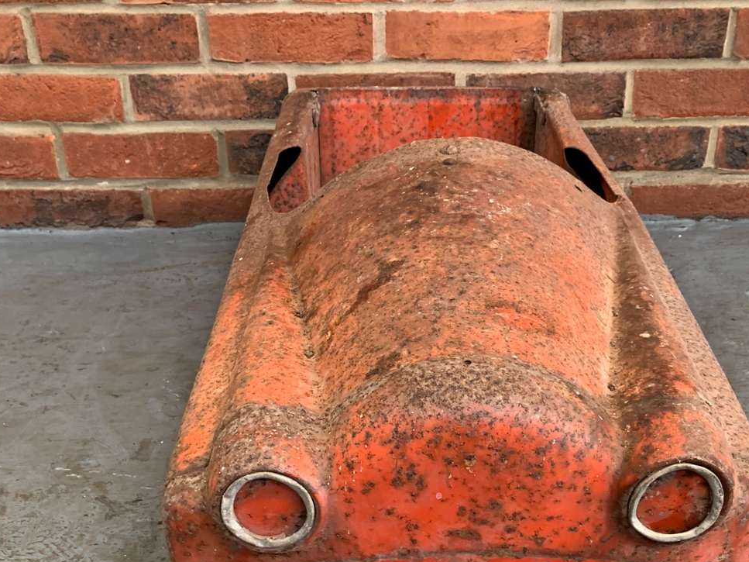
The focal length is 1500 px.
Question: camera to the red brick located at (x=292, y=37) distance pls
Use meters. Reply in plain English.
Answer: 2.00 metres from the camera.

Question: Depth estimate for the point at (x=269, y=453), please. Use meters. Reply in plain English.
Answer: 1.19 metres or so.

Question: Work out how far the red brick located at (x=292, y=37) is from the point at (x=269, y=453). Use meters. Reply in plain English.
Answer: That's roughly 0.97 metres.

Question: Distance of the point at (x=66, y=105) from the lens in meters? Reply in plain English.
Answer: 2.05 metres.

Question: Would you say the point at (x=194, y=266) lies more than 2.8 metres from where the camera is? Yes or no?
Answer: No.

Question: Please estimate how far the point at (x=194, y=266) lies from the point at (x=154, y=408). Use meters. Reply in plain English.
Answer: Approximately 0.38 metres.

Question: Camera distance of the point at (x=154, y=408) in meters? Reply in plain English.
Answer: 1.70 metres or so.

